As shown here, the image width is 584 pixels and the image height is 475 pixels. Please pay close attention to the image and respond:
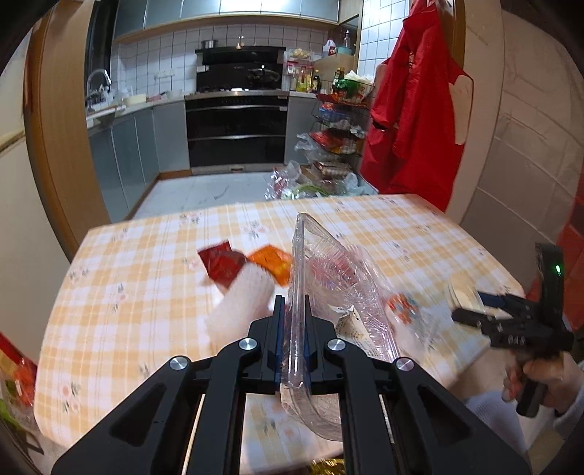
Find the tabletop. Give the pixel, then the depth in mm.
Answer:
[120, 292], 337 mm

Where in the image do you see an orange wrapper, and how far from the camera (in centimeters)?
(271, 260), 42.4 centimeters

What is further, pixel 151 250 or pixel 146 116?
pixel 146 116

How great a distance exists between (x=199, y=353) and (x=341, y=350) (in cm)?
28.3

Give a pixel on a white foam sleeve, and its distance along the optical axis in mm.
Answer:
[242, 305], 288 mm

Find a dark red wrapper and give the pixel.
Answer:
(222,263)

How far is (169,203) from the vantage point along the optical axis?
1.541m

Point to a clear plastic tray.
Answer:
(329, 277)

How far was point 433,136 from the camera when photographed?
0.609 m

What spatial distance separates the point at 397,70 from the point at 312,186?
98.4 cm

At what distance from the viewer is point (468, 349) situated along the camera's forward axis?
286 mm

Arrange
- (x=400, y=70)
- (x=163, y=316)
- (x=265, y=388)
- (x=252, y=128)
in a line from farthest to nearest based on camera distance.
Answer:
1. (x=252, y=128)
2. (x=400, y=70)
3. (x=163, y=316)
4. (x=265, y=388)

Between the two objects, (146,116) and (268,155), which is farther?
(268,155)

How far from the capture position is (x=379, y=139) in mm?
861

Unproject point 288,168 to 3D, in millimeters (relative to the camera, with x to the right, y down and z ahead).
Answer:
(-13, -523, 1531)

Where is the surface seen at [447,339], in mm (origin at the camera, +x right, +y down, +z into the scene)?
(287, 178, 308)

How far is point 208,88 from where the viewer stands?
5.809ft

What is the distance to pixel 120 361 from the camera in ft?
0.772

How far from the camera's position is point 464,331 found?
0.318m

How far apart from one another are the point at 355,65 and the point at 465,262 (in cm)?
163.0

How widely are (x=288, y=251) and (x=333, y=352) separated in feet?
1.311

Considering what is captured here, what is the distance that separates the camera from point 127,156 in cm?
116.0
